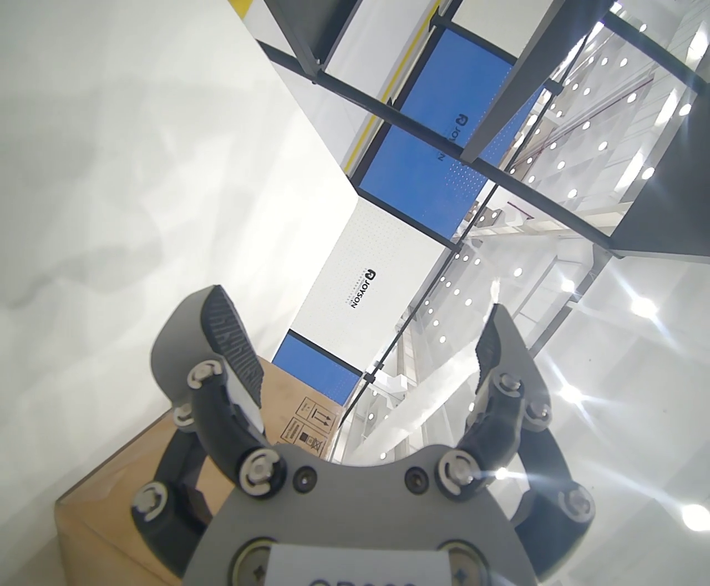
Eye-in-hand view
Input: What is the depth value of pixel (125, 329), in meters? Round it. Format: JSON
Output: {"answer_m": 0.15}
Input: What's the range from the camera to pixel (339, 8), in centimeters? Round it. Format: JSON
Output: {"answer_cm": 44}
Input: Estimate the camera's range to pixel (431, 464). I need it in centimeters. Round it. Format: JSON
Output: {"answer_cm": 6}
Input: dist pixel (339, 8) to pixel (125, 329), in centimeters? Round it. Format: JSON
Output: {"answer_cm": 62}
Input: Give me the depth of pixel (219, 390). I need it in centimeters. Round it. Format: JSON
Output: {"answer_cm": 7}
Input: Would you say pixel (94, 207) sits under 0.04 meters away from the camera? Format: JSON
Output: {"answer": false}
